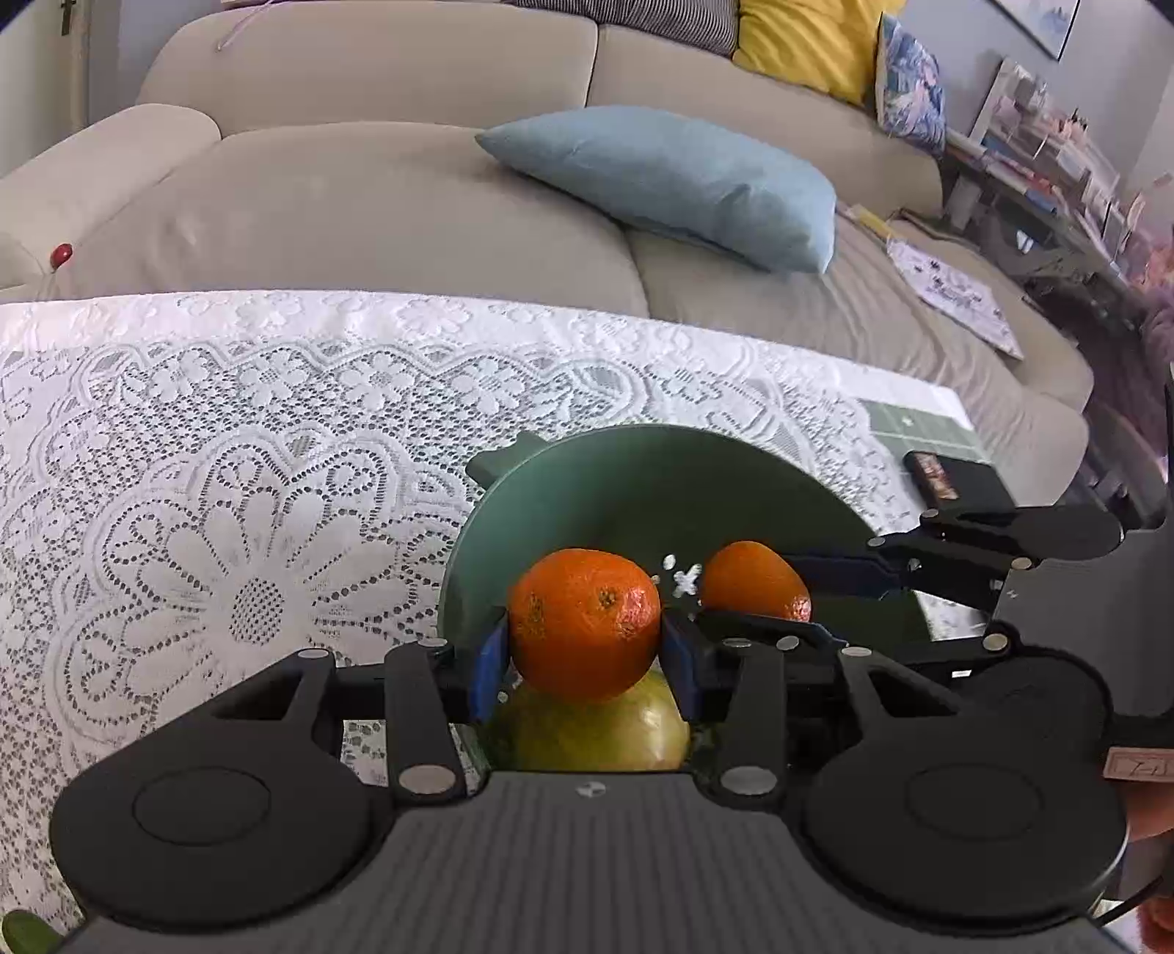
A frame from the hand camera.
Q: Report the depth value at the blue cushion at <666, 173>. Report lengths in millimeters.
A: approximately 550 millimeters
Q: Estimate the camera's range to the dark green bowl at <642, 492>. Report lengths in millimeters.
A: approximately 250 millimeters
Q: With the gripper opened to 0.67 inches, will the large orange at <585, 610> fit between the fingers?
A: no
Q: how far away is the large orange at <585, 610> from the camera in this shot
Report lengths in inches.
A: approximately 5.3 inches
